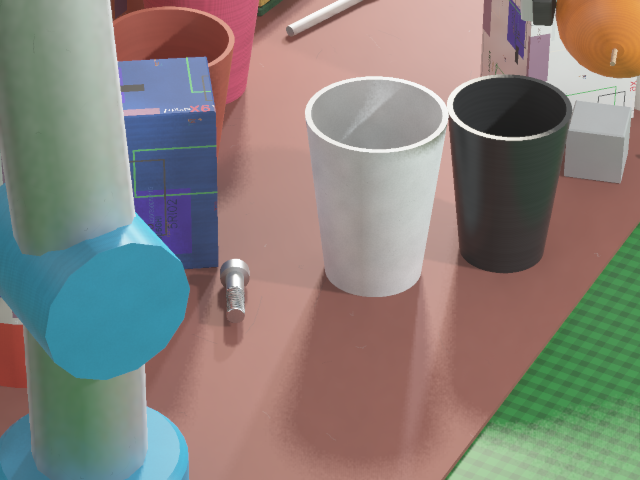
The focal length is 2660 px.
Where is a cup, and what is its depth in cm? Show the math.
Pixel: (375, 184)
Edge pixels: (345, 291), (383, 77)
Size in pixels = √((383 - 345)² + (291 - 77)²) = 217 px
Actual size ≈ 11.4 cm
Distance from the camera = focal length · actual size / size in pixels = 2660 · 11.4 / 217 = 139.7 cm
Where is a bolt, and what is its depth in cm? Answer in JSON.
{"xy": [234, 287], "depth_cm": 139.2}
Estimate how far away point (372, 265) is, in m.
1.392
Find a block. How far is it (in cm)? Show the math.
Pixel: (597, 142)
Edge pixels: (593, 179), (602, 104)
Size in pixels = √((602 - 593)² + (179 - 104)²) = 76 px
Actual size ≈ 4.3 cm
Distance from the camera = focal length · actual size / size in pixels = 2660 · 4.3 / 76 = 150.5 cm
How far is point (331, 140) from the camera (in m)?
1.351
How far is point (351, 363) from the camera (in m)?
1.359
